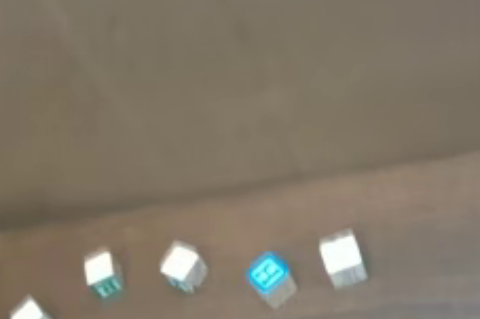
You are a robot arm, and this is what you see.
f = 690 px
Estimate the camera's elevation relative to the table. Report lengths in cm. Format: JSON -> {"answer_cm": 52.7}
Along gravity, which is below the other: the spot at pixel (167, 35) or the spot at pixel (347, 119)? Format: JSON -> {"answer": "spot at pixel (347, 119)"}
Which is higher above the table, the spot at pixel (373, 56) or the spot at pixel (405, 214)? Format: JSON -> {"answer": "spot at pixel (373, 56)"}
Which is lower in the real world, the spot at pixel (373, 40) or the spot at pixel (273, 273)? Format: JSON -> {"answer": "spot at pixel (273, 273)"}
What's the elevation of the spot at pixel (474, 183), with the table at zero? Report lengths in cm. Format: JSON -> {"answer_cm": 0.0}
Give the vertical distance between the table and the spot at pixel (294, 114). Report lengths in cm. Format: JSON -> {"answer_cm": 8.5}
